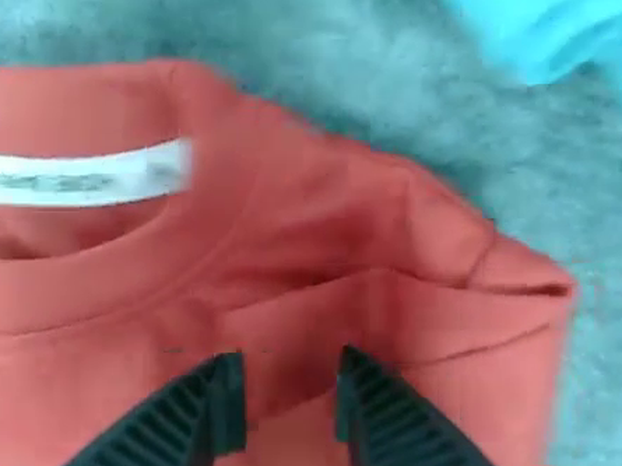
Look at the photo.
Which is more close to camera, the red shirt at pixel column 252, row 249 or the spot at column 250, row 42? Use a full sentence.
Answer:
Checking the red shirt at pixel column 252, row 249 against the spot at column 250, row 42, the one with less depth is the red shirt at pixel column 252, row 249.
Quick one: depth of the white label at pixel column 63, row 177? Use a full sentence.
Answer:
The distance between the lens and the white label at pixel column 63, row 177 is 0.125 m.
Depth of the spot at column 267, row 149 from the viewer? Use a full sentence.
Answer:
The depth of the spot at column 267, row 149 is 0.113 m.
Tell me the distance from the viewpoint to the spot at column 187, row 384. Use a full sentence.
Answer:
In camera coordinates, the spot at column 187, row 384 has a depth of 0.112 m.
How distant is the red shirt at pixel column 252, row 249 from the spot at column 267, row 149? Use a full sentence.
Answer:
The 3D distance between the spot at column 267, row 149 and the red shirt at pixel column 252, row 249 comes to 0.019 m.
